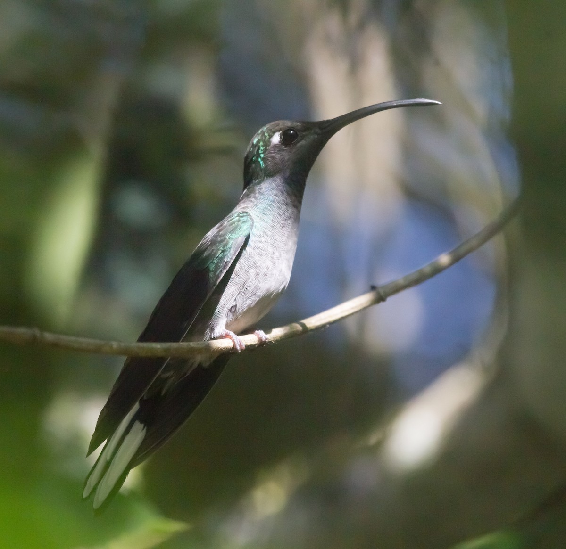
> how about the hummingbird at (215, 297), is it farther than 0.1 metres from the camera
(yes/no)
yes
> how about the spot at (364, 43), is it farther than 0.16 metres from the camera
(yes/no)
yes
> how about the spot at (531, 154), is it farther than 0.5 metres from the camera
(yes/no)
no
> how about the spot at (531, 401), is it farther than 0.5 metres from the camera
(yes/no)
no
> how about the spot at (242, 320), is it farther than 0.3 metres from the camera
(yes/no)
no
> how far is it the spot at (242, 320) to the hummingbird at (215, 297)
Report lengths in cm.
The straight-line distance between the spot at (242, 320) and the hummingbird at (215, 297) is 1.2 centimetres.
